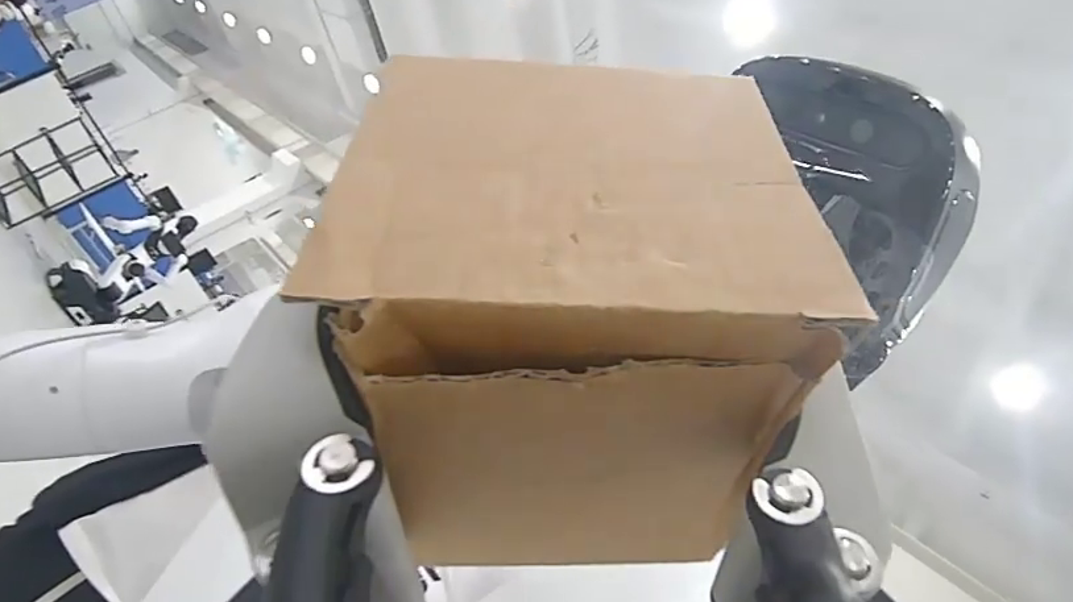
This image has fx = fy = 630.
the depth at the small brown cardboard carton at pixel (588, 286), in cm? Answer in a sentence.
The z-distance from the camera to the small brown cardboard carton at pixel (588, 286) is 9.0 cm.
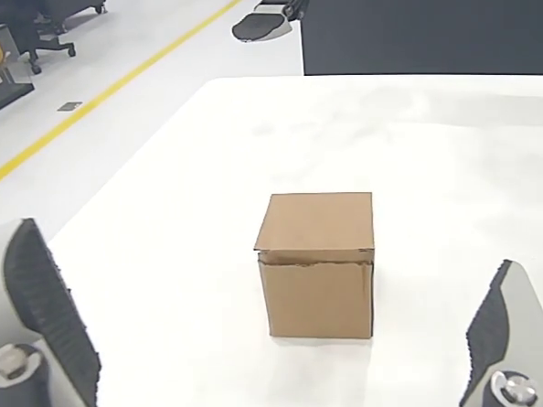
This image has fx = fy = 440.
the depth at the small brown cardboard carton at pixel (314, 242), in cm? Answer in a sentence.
The z-distance from the camera to the small brown cardboard carton at pixel (314, 242) is 30.2 cm.
